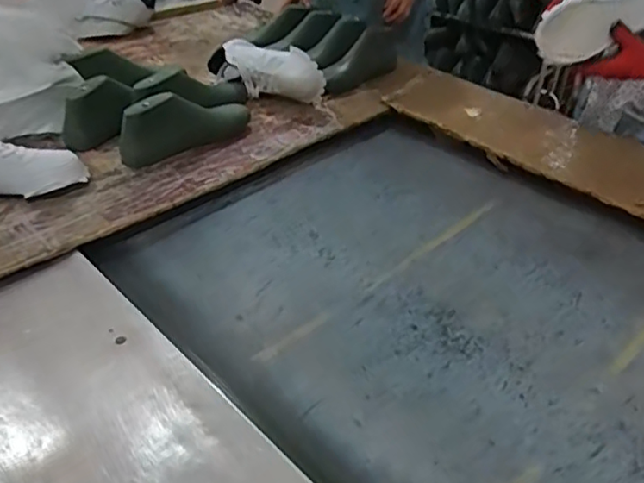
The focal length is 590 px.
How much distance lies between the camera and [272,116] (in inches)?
47.48

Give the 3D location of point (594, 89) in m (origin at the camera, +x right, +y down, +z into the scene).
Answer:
(0.591, -0.330, 1.288)

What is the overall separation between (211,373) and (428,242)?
0.422 m

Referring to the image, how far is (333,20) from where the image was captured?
4.574 feet

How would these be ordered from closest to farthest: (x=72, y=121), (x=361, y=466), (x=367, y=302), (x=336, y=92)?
(x=361, y=466)
(x=367, y=302)
(x=72, y=121)
(x=336, y=92)

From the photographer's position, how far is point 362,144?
1.182 metres

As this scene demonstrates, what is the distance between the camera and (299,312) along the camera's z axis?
0.816m

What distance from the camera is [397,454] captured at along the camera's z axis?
64.4cm

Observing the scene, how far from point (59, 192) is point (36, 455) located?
468 mm

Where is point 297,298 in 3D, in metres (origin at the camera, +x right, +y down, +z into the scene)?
(-0.034, 0.081, 0.837)

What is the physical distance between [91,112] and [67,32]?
1.604 ft

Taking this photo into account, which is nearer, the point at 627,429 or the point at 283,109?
the point at 627,429

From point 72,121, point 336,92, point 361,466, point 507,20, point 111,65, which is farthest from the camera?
point 507,20

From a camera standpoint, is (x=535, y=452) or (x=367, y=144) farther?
(x=367, y=144)

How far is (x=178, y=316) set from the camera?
30.88 inches

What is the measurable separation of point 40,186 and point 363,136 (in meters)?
0.607

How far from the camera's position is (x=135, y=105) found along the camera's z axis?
994 mm

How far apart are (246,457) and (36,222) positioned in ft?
1.691

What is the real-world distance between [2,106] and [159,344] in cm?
58.0

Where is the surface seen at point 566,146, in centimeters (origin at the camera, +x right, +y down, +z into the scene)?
(47.1, -18.3, 114.2)

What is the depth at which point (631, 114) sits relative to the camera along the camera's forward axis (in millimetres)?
1198

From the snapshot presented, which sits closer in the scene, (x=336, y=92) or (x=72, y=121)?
(x=72, y=121)

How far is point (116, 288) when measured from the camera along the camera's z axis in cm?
81.0
